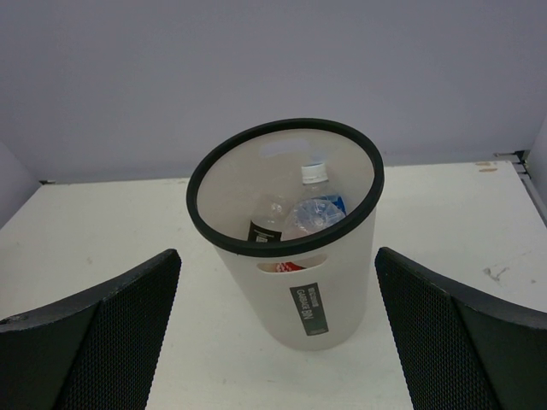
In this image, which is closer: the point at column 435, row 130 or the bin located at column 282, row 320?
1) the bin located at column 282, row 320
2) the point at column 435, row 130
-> 1
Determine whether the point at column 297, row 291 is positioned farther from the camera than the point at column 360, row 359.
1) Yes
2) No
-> 2
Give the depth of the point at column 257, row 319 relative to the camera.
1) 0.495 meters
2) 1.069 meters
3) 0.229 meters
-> 1
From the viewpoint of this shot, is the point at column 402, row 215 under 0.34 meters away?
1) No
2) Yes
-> 1
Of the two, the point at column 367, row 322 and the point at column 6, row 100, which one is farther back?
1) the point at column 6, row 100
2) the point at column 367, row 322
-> 1
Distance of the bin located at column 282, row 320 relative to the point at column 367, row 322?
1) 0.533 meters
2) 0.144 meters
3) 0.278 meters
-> 2
